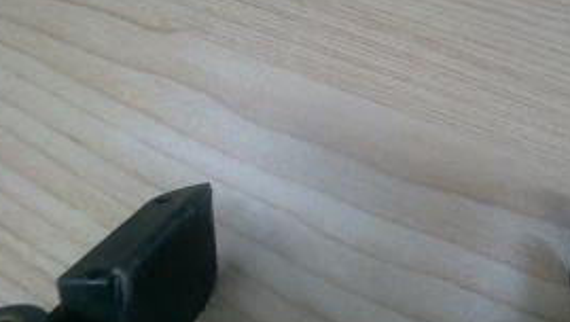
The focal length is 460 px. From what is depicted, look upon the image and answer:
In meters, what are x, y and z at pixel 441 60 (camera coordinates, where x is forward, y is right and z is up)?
(0.153, 0.053, 0.034)

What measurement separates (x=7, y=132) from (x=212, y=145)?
0.240ft

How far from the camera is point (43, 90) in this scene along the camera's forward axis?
174mm

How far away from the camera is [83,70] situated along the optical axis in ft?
0.560

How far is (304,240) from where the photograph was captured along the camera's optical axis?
0.134 meters

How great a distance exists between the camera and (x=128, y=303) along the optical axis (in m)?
0.071

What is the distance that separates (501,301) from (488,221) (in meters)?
0.023

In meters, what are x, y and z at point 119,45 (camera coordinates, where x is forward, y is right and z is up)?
(0.177, -0.058, 0.041)

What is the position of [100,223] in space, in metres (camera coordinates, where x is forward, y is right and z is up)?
(0.150, -0.056, -0.020)

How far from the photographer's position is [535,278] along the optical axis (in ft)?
0.386

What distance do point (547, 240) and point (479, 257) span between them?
0.020 metres

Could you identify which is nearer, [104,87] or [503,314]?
[503,314]

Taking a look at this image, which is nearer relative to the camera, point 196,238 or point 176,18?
point 196,238

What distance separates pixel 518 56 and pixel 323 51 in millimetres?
67

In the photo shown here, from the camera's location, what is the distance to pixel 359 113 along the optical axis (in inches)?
5.85

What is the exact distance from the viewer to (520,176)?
0.130 m

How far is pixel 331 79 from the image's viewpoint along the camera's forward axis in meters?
0.156

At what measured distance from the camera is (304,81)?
0.157 m

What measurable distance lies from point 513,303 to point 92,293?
0.103m
